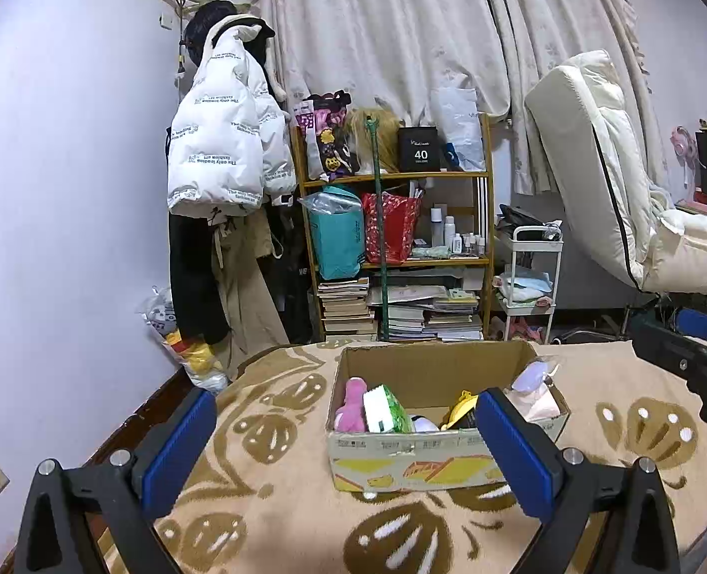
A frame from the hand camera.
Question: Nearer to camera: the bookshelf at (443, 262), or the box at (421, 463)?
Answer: The box is closest.

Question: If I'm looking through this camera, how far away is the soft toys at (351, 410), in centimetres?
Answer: About 28.5 centimetres from the camera.

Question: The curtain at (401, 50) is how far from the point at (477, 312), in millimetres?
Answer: 1127 millimetres

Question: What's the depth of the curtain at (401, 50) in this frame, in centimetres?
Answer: Somewhere near 96.6 centimetres.

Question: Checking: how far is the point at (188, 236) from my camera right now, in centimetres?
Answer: Looks like 91.9 centimetres.

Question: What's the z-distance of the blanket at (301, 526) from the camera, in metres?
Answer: The blanket at (301, 526) sits about 0.252 metres away.

